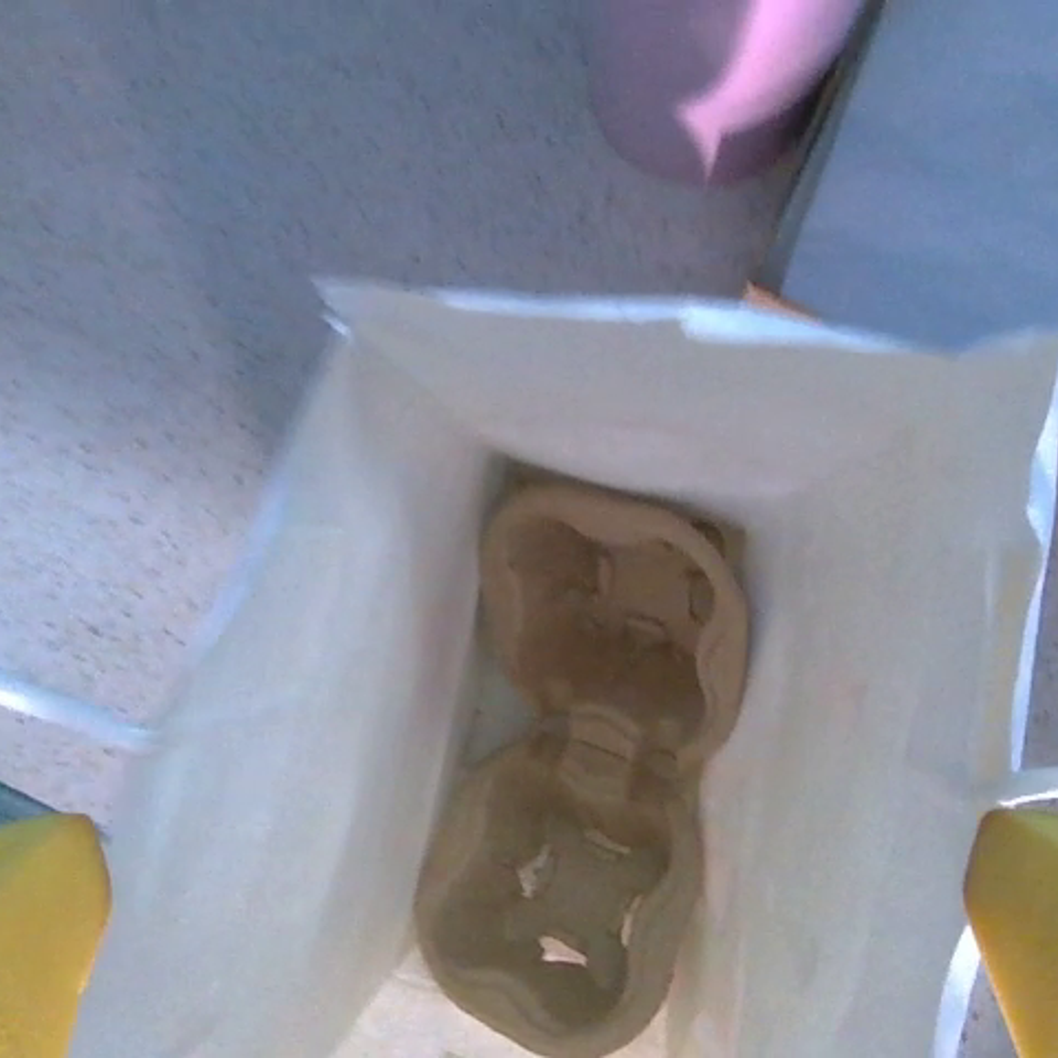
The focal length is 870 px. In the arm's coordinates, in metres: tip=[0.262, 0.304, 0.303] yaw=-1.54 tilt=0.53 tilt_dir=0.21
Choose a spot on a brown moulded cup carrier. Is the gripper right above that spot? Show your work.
Brown moulded cup carrier: pixel (565, 869)
Going straight down, the gripper lands at: (597, 658)
Gap right in the image ≈ -0.014 m
Gap up in the image ≈ -0.083 m
Image right, in the arm's axes = (cos(yaw), sin(yaw)) = (cos(-1.54), sin(-1.54)) = (0.031, -1.000)
Image up, in the arm's axes = (-sin(yaw), cos(yaw)) = (1.000, 0.031)
Move = gap right × image right + gap up × image up = -0.014 × (0.031, -1.000) + (-0.083) × (1.000, 0.031) = (-0.083, 0.011) m
Target = tip + move = (0.262, 0.304) + (-0.083, 0.011) = (0.179, 0.315) m
Distance to move = √((-0.083)² + 0.011²) = 0.084 m
Lined up (within 0.02 m)? 0.084 ≥ 0.02, so no
